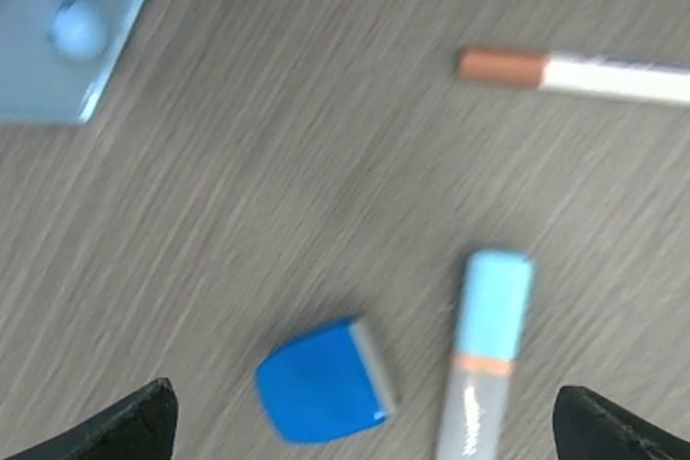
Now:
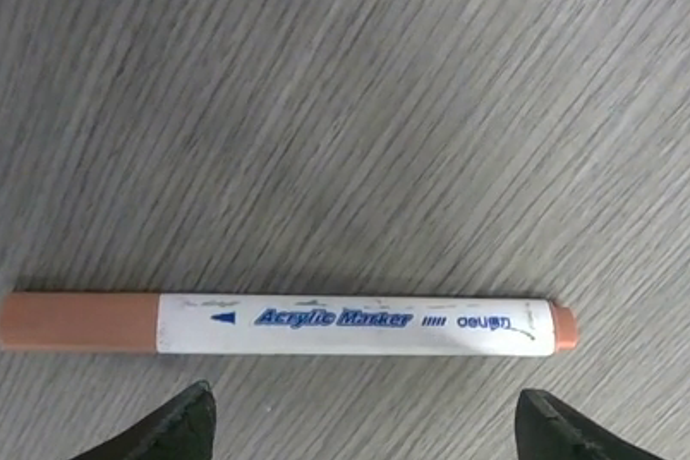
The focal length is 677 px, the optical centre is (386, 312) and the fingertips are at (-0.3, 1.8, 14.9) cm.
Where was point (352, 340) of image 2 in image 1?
[655, 85]
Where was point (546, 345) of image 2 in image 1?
out of view
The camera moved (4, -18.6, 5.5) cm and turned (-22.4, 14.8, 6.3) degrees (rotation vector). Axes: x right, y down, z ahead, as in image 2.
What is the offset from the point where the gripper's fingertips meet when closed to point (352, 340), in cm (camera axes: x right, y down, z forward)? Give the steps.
In image 1: (655, 85)
Lens distortion: small
Without the rotation = (655, 85) rotated by (22.4, -14.8, -6.3) degrees = (460, -270)
Disparity in y = -270 - 340 = -610 px
Pixels from centre = -270 - 312 = -582 px
Depth = (focal length · move down - pixels from centre · move ahead) / disparity = (677 · (-18.6) - (-582) · 5.5) / (-610) = (-12592.2 - (-3201)) / (-610) = -9391.2 / (-610) = 15.4 cm
Right of the camera = (x - centre x) · depth / focal length = (352 - 386) · 15.4 / 677 = -0.8 cm
Down from the camera = (y - centre y) · depth / focal length = (340 - 312) · 15.4 / 677 = 0.6 cm
Offset = (right, down, depth) - fingertips = (-0.8, 0.6, 15.4) - (-0.3, 1.8, 14.9) = (-0.5, -1.2, 0.5) cm
Between the fingers? maybe
